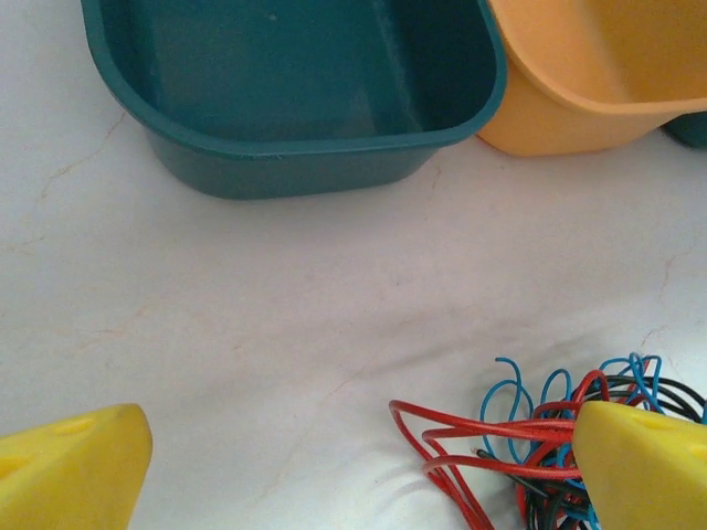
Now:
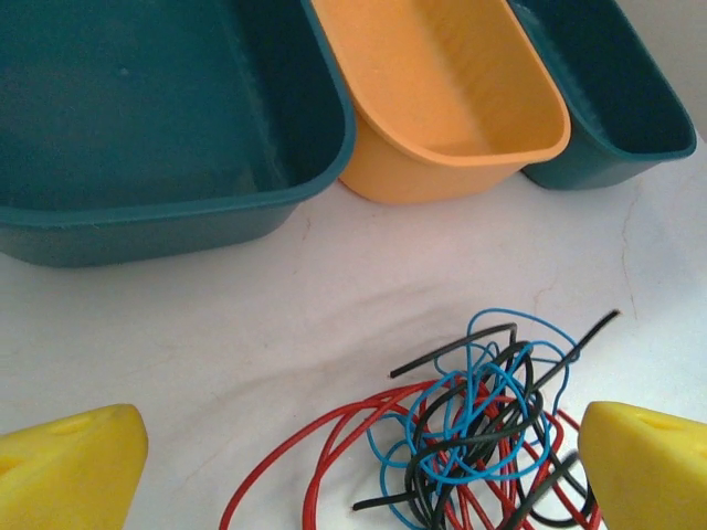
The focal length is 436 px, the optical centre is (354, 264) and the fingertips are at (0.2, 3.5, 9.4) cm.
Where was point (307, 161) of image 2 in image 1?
[449, 107]
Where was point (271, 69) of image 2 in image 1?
[411, 12]
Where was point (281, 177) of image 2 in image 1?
[415, 122]
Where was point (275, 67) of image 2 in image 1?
[416, 10]
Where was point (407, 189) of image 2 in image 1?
[543, 138]
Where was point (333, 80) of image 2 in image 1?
[485, 21]
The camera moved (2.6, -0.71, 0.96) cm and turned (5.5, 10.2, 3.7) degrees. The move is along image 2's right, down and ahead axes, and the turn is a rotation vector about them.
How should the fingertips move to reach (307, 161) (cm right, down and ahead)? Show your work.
Same point in image 1: (449, 107)
Lens distortion: small
Corrected for the turn = (449, 107) rotated by (-5.5, -10.2, -3.7) degrees = (360, 152)
Disparity in x = 360 - 307 = 53 px
Pixels from centre = 360 - 354 = 6 px
Depth = (focal length · move right - pixels from centre · move ahead) / disparity = (436 · 2.6 - 6 · 0.96) / 53 = (1133.6 - 5.76) / 53 = 1127.84 / 53 = 21.3 cm
Right of the camera = (x - centre x) · depth / focal length = (307 - 354) · 21.3 / 436 = -2.3 cm
Down from the camera = (y - centre y) · depth / focal length = (161 - 264) · 21.3 / 436 = -5.0 cm
Offset = (right, down, depth) - fingertips = (-2.3, -5.0, 21.3) - (0.2, 3.5, 9.4) = (-2.5, -8.5, 11.9) cm
Between the fingers? no
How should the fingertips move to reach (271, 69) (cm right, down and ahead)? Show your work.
Same point in image 1: (411, 12)
Lens distortion: small
Corrected for the turn = (411, 12) rotated by (-5.5, -10.2, -3.7) degrees = (318, 65)
Disparity in x = 318 - 271 = 47 px
Pixels from centre = 318 - 354 = -36 px
Depth = (focal length · move right - pixels from centre · move ahead) / disparity = (436 · 2.6 - (-36) · 0.96) / 47 = (1133.6 - (-34.56)) / 47 = 1168.16 / 47 = 24.9 cm
Right of the camera ≈ -4.7 cm
Down from the camera ≈ -11.3 cm
Offset = (right, down, depth) - fingertips = (-4.7, -11.3, 24.9) - (0.2, 3.5, 9.4) = (-4.9, -14.8, 15.5) cm
Between the fingers? no
